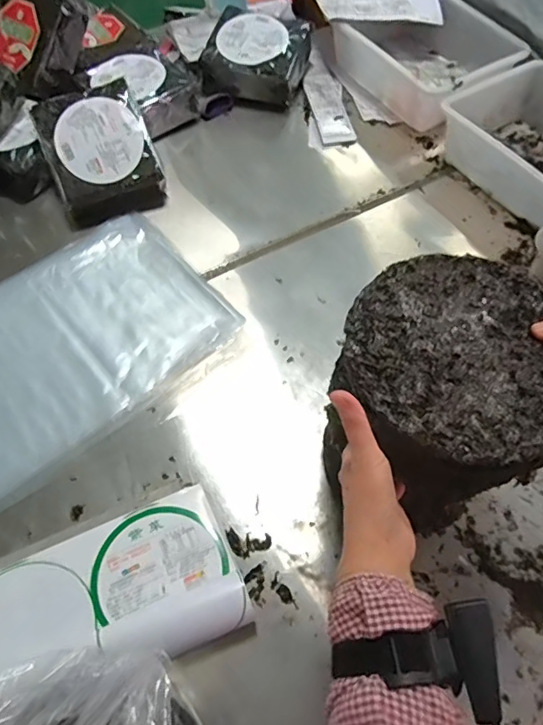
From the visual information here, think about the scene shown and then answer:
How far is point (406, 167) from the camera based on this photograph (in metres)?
1.03

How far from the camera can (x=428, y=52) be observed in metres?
1.17

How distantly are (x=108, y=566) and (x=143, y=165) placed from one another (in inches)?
27.16

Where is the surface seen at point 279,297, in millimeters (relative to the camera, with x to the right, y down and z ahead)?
(13, -108, 861)

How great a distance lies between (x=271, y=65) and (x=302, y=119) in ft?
0.39

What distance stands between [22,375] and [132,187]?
0.39 meters

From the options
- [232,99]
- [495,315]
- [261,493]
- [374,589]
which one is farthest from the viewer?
[232,99]

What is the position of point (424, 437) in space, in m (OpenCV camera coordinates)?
(0.119, 0.060, 0.396)

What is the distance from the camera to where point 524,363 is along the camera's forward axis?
0.43 metres

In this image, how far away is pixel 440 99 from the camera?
976 mm

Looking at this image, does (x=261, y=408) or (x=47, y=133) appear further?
(x=47, y=133)

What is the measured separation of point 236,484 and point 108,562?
0.19 metres

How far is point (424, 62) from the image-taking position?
1.17m

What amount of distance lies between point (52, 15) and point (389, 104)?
0.68 metres

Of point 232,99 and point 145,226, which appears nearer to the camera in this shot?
point 145,226

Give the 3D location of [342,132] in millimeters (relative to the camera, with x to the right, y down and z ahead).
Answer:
(146, -474, 1075)

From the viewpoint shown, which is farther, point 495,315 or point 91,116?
point 91,116

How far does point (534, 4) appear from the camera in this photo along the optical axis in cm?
103.2

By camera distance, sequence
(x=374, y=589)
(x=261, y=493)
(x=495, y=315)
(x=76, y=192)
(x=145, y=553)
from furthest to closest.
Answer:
1. (x=76, y=192)
2. (x=261, y=493)
3. (x=145, y=553)
4. (x=495, y=315)
5. (x=374, y=589)

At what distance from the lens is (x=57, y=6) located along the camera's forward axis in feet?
3.19

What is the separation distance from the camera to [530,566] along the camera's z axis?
645 mm

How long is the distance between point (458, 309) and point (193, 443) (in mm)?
430

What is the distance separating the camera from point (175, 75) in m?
1.05
